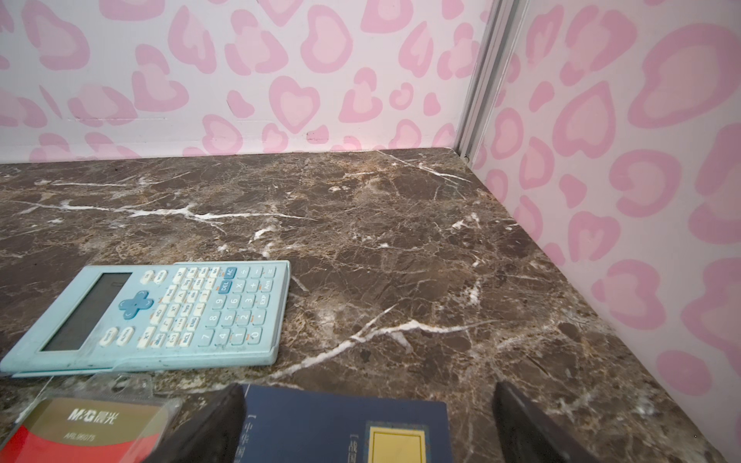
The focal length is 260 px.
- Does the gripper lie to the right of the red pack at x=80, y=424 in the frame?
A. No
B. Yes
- B
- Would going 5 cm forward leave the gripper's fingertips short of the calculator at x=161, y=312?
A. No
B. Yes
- B
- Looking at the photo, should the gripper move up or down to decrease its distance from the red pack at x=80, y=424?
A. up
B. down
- B
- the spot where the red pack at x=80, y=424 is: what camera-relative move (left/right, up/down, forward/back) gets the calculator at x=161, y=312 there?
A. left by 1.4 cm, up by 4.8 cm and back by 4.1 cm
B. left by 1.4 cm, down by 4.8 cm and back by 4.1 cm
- B
